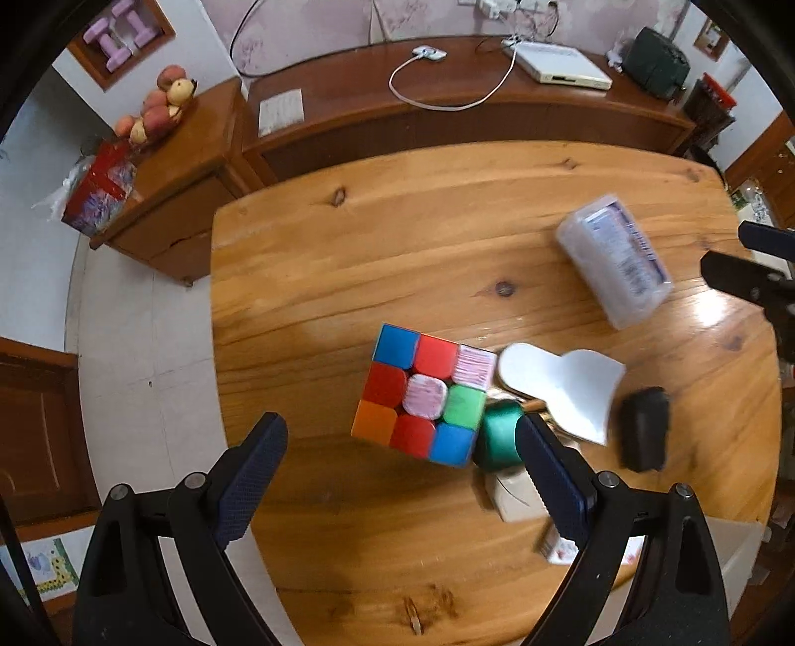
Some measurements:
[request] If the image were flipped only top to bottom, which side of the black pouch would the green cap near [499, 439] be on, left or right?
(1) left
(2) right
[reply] 1
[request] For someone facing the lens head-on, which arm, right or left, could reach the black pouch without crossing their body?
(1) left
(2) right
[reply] 1
